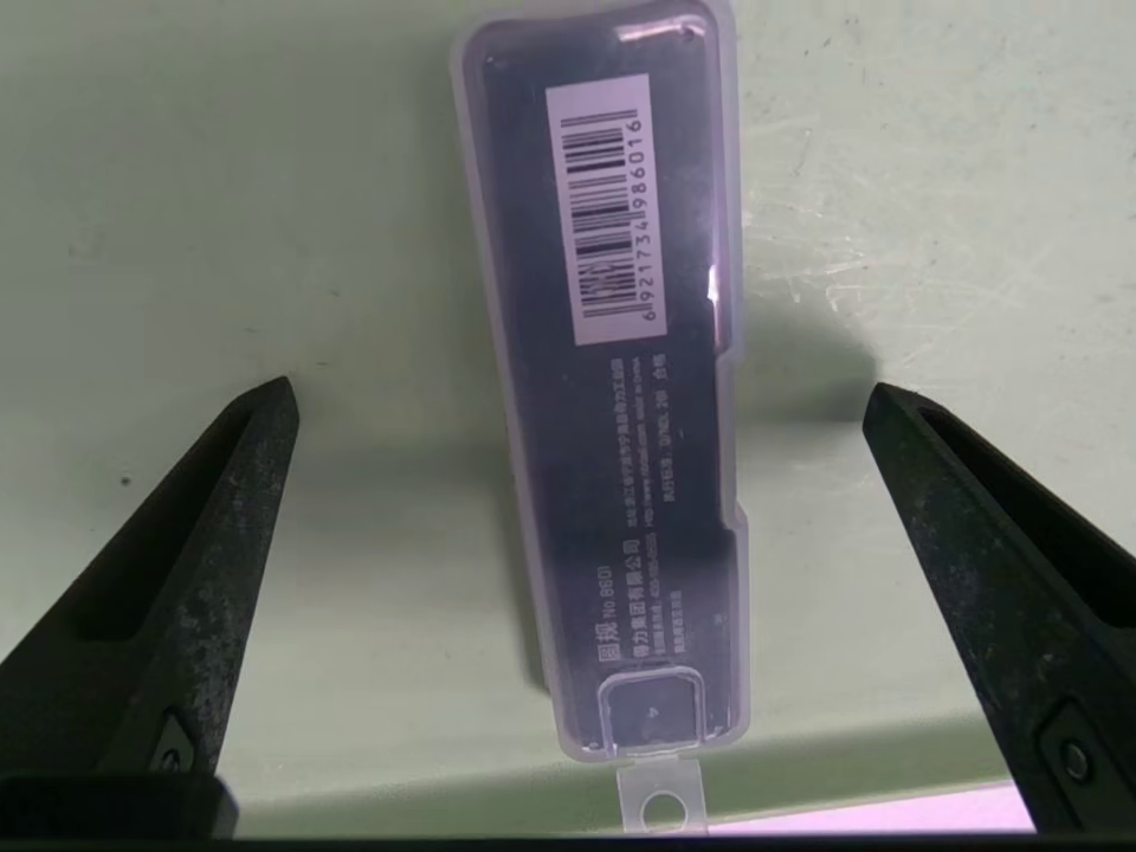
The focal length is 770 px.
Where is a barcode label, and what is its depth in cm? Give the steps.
Location: (599, 110)
Endpoints: (596, 82), (627, 338)
Size in pixels = sqrt((627 - 596)**2 + (338 - 82)**2) = 258 px
Real size ~ 3.3 cm
Distance from the camera = focal length * real size / size in pixels = 770 * 3.3 / 258 = 9.8 cm
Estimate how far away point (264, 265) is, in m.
0.116
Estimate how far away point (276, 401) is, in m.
0.117
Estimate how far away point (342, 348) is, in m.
0.121
